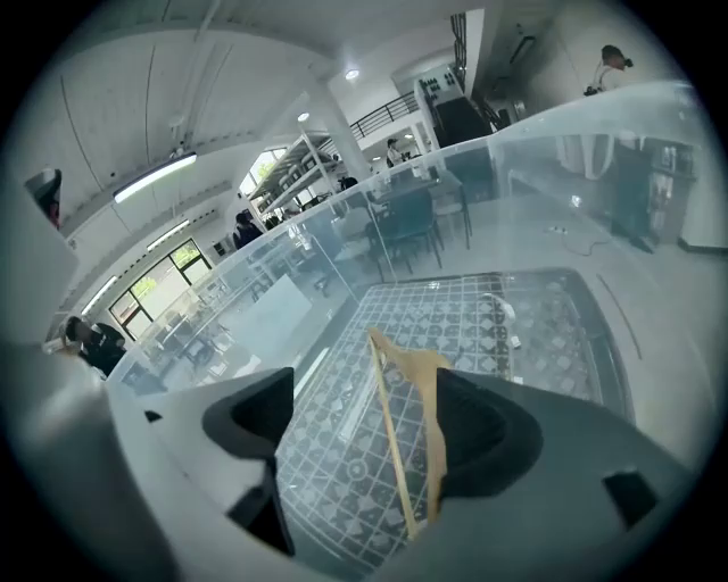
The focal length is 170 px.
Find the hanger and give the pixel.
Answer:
(387, 431)

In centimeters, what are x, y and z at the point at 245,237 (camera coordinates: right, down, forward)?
(-204.3, -90.6, 257.1)

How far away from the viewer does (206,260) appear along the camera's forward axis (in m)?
4.575

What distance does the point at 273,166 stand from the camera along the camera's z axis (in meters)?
2.016

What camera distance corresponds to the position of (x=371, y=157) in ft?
24.084

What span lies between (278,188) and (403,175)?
2882mm

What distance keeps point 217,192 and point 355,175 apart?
3751mm

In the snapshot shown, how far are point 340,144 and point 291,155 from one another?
689 mm

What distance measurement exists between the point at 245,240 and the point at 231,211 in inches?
141.19

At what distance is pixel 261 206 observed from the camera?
9.185 ft

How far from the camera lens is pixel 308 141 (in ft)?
5.262

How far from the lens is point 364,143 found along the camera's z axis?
20.115 feet

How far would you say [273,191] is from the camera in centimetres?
247.3

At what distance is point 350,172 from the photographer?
81.96 inches

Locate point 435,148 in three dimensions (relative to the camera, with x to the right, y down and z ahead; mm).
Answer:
(1475, -2880, 2765)
